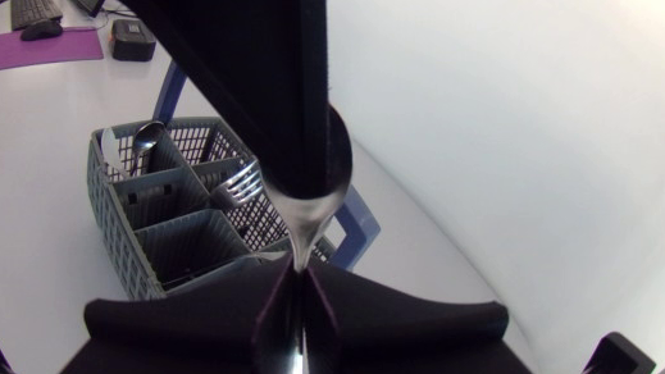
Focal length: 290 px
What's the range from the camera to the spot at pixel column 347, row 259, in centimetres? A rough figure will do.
14
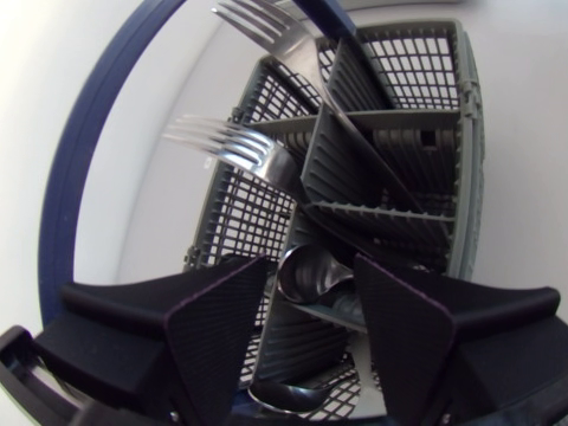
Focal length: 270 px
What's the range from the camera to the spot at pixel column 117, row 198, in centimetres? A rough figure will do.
54
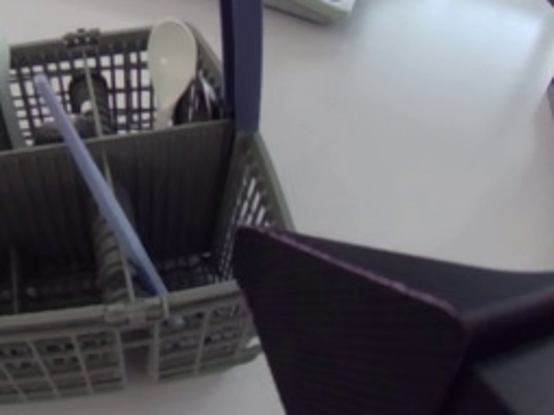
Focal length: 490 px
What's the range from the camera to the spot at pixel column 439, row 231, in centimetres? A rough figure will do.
35
